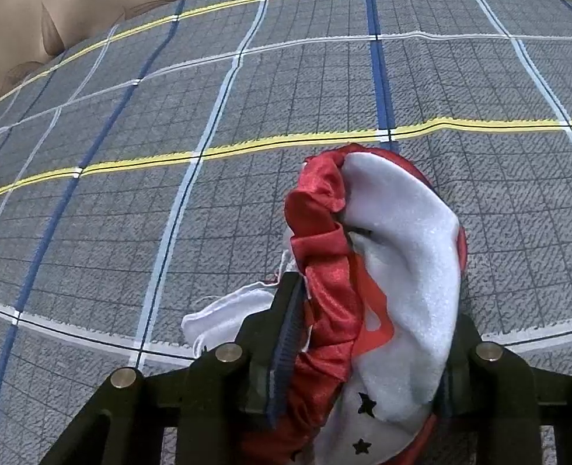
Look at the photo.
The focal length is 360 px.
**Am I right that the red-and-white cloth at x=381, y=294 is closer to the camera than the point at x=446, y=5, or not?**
yes

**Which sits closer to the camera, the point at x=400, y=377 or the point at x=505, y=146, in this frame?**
the point at x=400, y=377

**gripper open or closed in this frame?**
It looks partly open, with fabric between the black fingers.

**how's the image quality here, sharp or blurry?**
It's evenly lit and mostly clear, though fine detail looks a bit soft.

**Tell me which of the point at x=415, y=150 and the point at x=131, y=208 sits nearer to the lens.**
the point at x=415, y=150

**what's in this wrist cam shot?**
A crumpled red and white piece of fabric with small dark stars sits at a black gripper, over a grey cloth with blue, white and yellow lines.

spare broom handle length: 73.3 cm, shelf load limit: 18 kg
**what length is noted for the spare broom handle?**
The spare broom handle is listed at 73.3 cm.

